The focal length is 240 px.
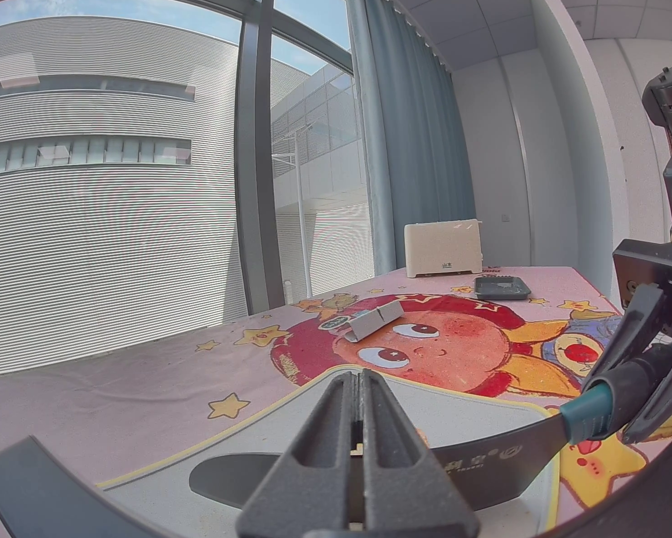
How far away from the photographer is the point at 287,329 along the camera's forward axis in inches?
13.64

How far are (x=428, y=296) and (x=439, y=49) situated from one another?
128.97 inches

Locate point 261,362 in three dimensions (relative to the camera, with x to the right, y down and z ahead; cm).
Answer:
(-8.3, 10.5, 25.1)

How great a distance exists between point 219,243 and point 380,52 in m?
1.358

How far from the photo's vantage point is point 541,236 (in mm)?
2168

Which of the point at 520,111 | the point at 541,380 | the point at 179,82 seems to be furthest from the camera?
the point at 520,111

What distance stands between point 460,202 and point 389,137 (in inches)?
54.95

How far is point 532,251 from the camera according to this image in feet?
7.428

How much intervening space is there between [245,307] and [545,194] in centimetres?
312.4

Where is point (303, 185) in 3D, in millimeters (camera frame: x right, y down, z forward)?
(-147, -375, 1022)

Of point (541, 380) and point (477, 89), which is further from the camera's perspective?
point (477, 89)

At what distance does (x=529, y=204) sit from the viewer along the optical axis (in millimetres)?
2198

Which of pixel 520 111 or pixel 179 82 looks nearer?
pixel 179 82

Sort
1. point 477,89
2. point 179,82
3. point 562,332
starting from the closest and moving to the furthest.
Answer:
1. point 562,332
2. point 179,82
3. point 477,89

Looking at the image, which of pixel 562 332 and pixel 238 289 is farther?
pixel 238 289

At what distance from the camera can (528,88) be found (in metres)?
1.807

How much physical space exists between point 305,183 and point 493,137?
2.732 meters

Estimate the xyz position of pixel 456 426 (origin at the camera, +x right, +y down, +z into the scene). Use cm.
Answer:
(7.5, 10.2, 12.5)

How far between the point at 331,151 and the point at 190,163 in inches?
27.06

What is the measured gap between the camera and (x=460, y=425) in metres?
0.125

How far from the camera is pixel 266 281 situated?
0.769m

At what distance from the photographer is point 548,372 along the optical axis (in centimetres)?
15.1

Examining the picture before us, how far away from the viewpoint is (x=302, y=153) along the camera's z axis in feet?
3.314
